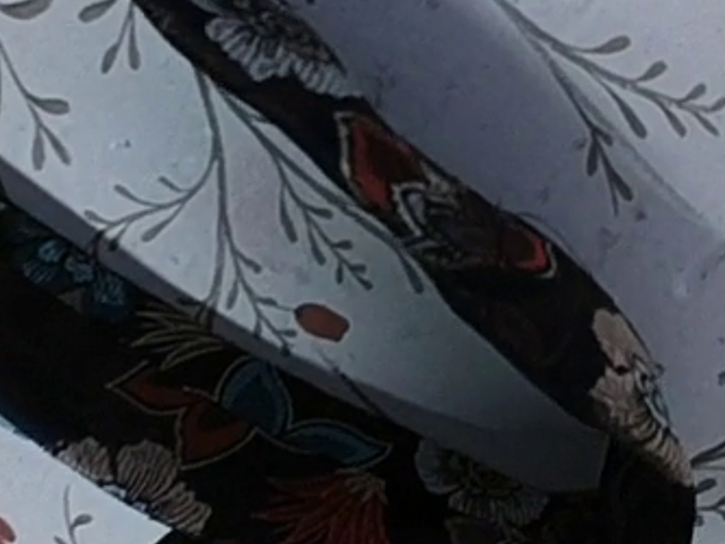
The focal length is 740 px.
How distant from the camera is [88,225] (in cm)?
11.7

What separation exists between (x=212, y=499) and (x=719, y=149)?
8.7 cm

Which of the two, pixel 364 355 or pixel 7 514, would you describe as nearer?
pixel 364 355

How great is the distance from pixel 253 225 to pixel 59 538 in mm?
81

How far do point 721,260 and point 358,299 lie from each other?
0.056m

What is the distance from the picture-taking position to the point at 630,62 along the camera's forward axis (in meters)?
0.097

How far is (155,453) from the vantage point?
9.8 centimetres

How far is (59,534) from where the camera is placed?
0.138 metres

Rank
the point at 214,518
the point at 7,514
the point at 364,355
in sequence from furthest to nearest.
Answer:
the point at 7,514 > the point at 364,355 > the point at 214,518

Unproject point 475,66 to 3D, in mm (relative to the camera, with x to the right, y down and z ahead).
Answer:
(16, -29, 101)

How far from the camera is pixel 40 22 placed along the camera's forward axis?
0.109 metres

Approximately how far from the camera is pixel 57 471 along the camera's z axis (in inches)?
5.23

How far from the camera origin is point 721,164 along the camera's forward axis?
0.324 ft

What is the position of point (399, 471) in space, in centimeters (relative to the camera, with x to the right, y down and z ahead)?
(0.5, 3.0, 10.9)

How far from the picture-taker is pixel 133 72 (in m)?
0.109

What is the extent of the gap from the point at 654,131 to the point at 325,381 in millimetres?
63

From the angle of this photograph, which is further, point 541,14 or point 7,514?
point 7,514

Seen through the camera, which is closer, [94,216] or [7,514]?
[94,216]

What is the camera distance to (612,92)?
0.098 metres

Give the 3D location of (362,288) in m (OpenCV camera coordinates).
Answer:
(0.000, 0.002, 0.112)

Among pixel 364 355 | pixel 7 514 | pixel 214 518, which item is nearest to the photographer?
pixel 214 518

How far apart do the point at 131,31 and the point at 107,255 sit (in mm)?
36

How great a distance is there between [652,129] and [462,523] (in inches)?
2.49
